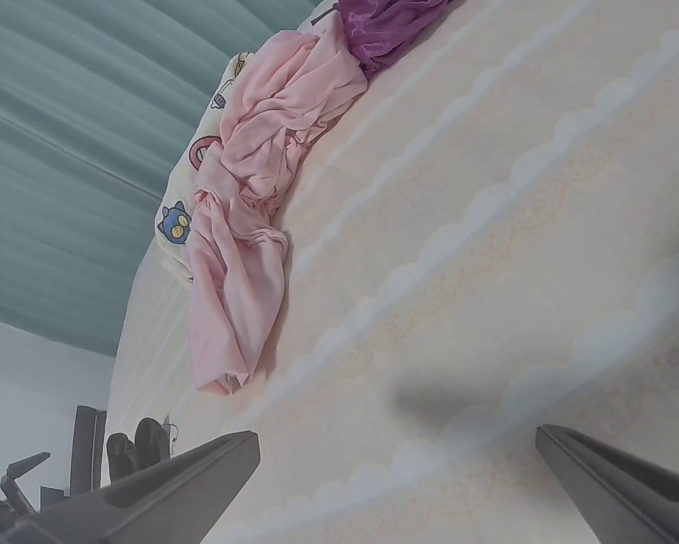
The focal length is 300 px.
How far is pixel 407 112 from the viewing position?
0.203m

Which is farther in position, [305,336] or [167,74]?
[167,74]

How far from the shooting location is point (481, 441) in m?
0.092

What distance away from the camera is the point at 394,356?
136mm

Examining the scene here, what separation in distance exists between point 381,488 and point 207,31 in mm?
1608

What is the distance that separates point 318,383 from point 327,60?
10.23 inches

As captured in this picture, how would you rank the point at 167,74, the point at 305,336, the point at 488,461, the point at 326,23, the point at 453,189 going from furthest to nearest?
the point at 167,74 → the point at 326,23 → the point at 305,336 → the point at 453,189 → the point at 488,461

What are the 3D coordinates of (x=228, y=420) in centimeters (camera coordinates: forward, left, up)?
(23.2, 9.5, -12.0)

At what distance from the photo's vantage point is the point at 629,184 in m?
0.081

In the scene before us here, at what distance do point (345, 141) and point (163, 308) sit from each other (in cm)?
51.3

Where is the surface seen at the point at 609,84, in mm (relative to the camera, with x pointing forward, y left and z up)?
(96, -124, 93)

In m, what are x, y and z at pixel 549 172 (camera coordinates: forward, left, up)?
(0.109, -0.089, 0.045)

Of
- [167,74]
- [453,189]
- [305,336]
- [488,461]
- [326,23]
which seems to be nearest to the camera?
[488,461]

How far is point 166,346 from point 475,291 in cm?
49.2

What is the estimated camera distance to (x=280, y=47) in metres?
0.245

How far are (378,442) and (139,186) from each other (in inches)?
71.66

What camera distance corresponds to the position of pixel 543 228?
10.3 cm

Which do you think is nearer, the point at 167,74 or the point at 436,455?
the point at 436,455

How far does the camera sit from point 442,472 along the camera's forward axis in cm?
9.8

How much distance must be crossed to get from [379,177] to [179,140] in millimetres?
1569

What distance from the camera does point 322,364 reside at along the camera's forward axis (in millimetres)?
170

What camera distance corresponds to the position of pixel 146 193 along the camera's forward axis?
1.514 meters
